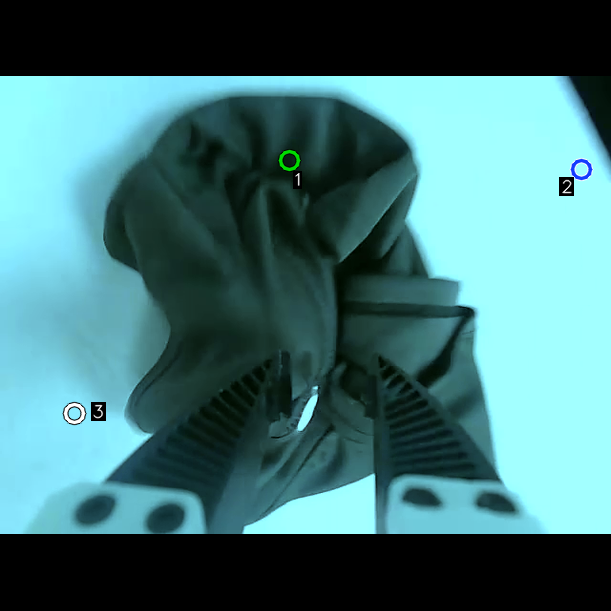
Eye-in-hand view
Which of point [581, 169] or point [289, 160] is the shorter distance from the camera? Point [289, 160]
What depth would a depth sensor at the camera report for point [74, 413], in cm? 20.3 centimeters
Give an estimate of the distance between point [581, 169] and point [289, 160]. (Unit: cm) 19.6 centimeters
